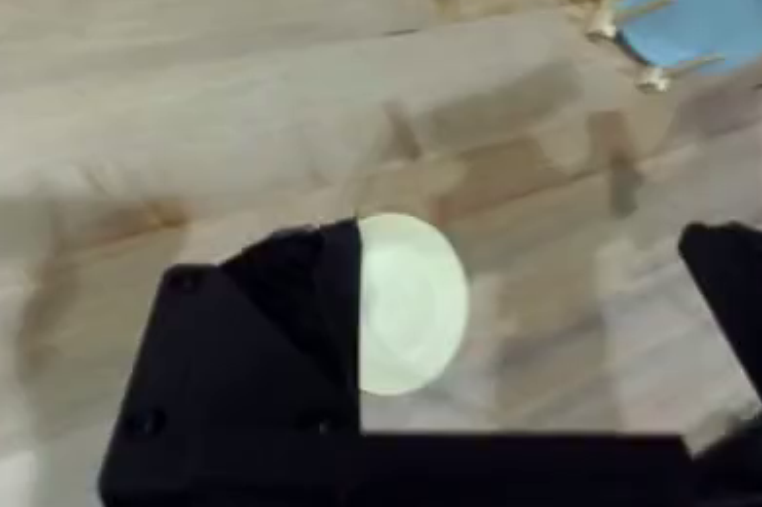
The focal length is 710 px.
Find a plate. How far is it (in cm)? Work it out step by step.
Pixel: (412, 301)
Opposite edges: (412, 216), (414, 390)
Size in pixels = sqrt((414 - 412)^2 + (390 - 216)^2) = 174 px
Actual size: about 11.3 cm
Distance from the camera = focal length * actual size / size in pixels = 710 * 11.3 / 174 = 46.1 cm
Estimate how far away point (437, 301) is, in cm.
47.3
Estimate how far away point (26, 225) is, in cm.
37.0
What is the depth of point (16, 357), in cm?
36.0
